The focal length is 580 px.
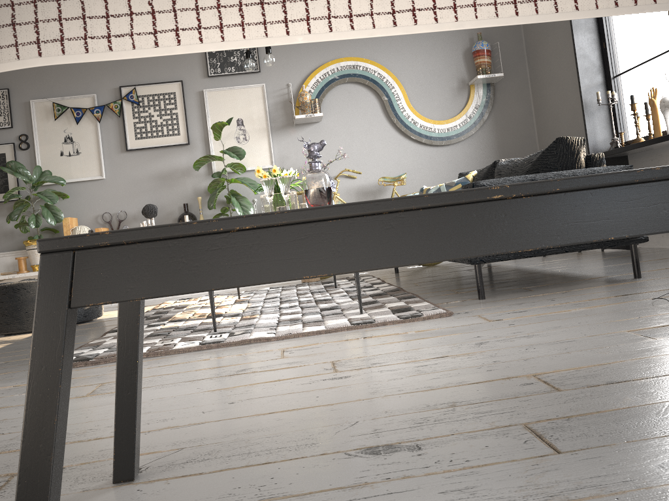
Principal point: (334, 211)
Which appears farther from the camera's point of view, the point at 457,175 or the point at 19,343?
the point at 457,175

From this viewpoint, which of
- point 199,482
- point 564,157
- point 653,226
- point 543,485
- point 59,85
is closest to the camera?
point 653,226

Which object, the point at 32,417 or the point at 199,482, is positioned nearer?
the point at 32,417

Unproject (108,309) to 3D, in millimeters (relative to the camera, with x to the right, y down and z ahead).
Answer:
(-1897, 829, 4858)

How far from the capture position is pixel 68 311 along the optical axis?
2.34 feet

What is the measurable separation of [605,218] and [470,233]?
7.4 inches

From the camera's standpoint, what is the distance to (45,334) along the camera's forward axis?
0.71 meters

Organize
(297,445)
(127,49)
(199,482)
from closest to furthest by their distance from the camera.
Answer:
(127,49)
(199,482)
(297,445)

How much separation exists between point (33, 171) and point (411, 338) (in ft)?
13.5

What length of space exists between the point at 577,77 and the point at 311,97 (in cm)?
233

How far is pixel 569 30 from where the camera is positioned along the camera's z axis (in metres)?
4.87

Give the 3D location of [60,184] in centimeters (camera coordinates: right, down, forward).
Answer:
(-238, -23, 502)

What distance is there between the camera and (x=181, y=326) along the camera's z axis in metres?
3.04

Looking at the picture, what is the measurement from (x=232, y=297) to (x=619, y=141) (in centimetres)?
325

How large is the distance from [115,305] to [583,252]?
13.4 feet

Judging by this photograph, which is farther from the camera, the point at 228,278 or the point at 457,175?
the point at 457,175

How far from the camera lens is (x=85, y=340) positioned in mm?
3101

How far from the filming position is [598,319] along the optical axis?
204 centimetres

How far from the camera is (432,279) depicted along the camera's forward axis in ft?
13.5

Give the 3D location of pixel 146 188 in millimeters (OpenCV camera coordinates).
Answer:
(-1741, -212, 5357)

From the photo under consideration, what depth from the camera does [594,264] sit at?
3831mm

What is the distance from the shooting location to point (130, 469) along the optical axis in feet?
3.55

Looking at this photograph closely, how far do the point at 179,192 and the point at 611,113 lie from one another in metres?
3.77
